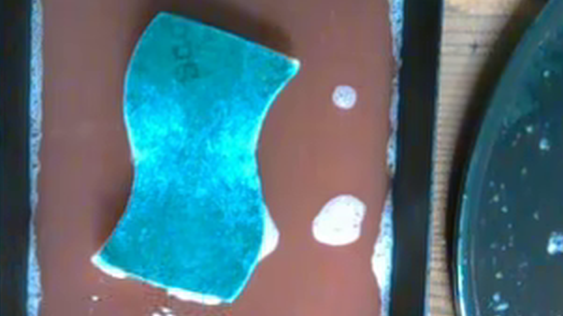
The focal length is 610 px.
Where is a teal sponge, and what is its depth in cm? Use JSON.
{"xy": [197, 154], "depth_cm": 26.3}
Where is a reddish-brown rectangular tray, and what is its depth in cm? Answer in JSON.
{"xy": [17, 98], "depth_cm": 27.0}
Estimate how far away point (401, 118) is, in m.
0.30
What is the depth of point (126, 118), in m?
0.26
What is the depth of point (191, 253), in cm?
26.7
